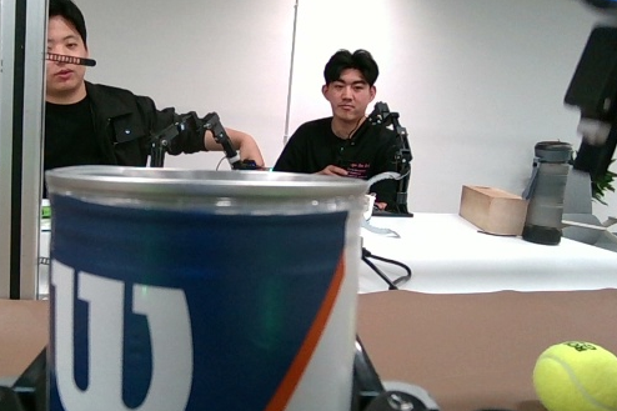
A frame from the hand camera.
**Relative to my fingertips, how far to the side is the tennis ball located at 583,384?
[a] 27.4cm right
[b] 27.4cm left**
[a]

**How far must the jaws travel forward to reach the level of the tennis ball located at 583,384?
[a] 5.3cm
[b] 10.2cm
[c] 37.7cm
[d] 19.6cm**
[d]

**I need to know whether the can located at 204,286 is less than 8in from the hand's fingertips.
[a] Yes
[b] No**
[a]

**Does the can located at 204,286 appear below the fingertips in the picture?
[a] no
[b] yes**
[a]

